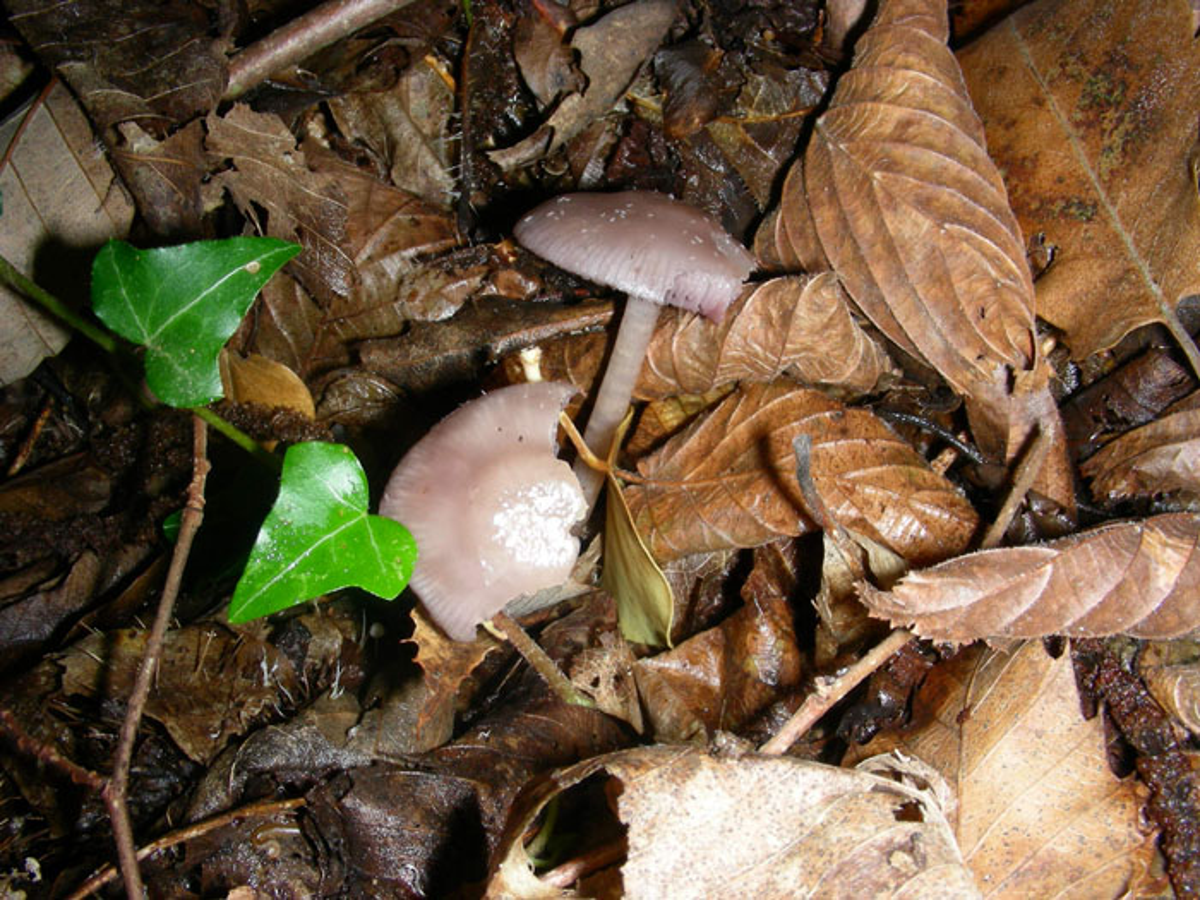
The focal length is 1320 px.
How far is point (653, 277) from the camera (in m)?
0.260
